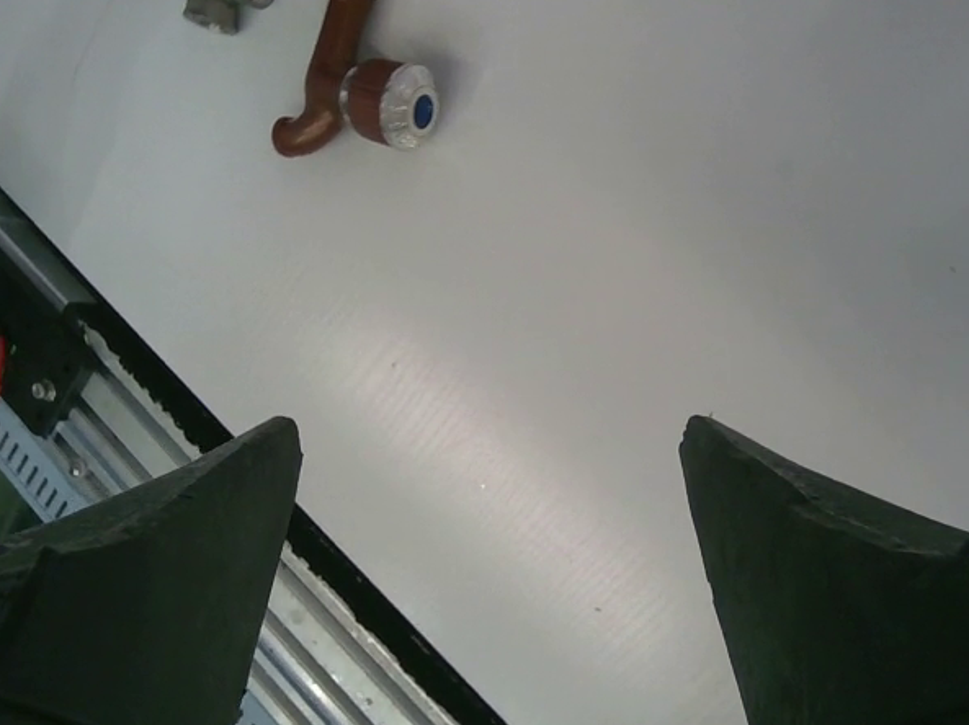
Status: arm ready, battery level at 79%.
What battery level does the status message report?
The status message reports a battery level of 79%.
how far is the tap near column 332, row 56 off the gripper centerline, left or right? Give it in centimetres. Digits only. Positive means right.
-7.6
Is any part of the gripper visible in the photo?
Yes, parts of the gripper are visible in the photo.
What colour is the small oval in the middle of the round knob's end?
The small oval on the end of the knob is blue.
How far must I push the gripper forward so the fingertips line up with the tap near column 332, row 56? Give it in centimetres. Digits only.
22.3
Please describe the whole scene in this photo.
A pale, mostly empty surface fills most of the view, with a brown tap-like object and part of a grey object near the top left. Metal rails run along the lower left beyond the dark edge of the surface. Two dark gripper fingers reach in from the bottom corners.
